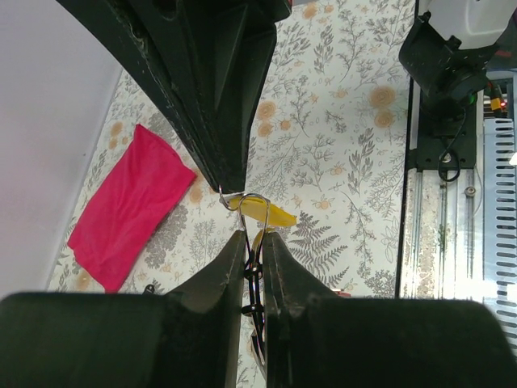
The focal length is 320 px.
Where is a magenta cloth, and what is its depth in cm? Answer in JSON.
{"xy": [149, 179], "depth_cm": 63.3}
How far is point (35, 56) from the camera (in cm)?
67.3
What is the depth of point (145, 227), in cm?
59.3
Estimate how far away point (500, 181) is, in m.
0.392
